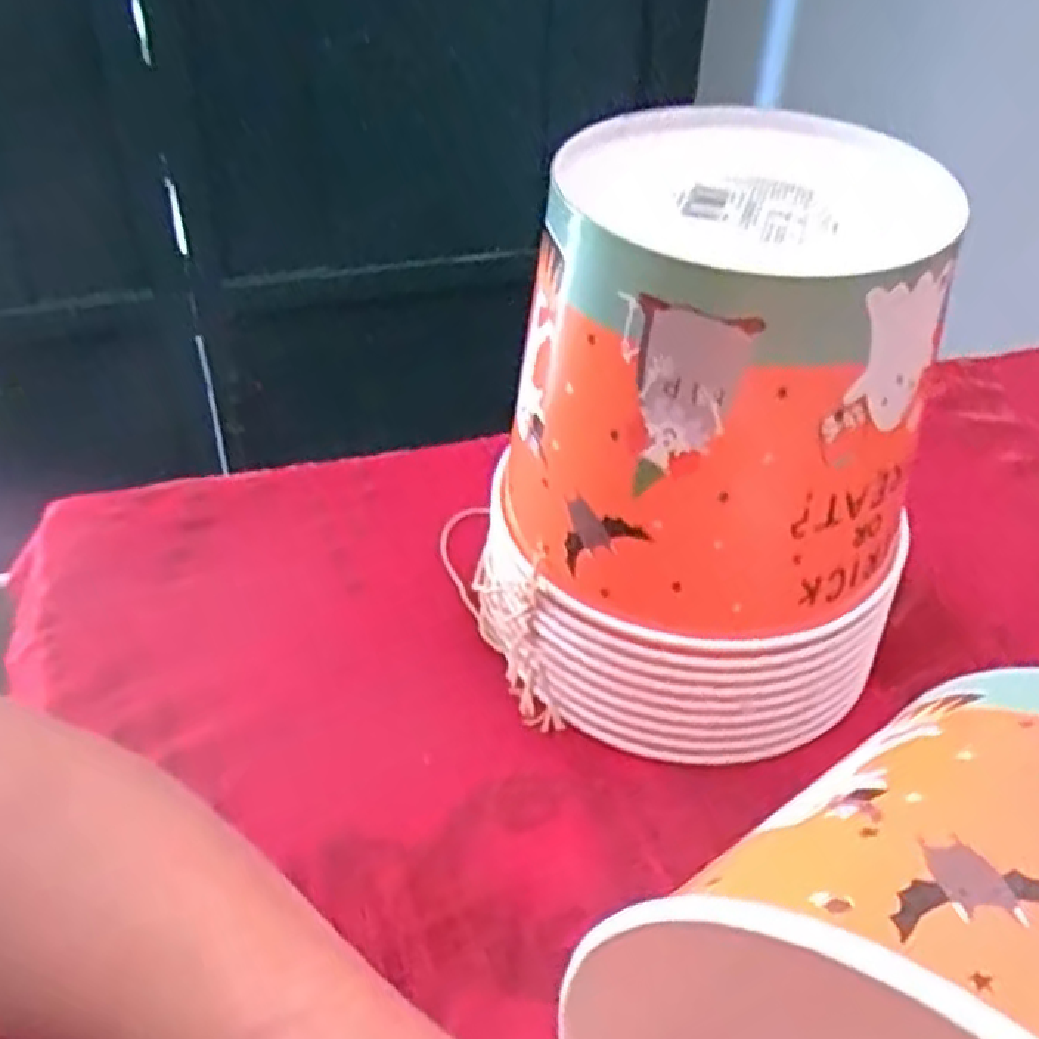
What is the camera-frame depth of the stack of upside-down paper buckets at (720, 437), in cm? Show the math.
Edge pixels: (778, 109), (655, 760)
Physical size parallel to the image plane ≈ 25.1 cm
Size in the image = sqrt((778 - 655)^2 + (760 - 109)^2) = 663 px
Focal length ≈ 1000 px
Distance from the camera = focal length * physical size / size in the image = 1000 * 25.1 / 663 = 37.9 cm
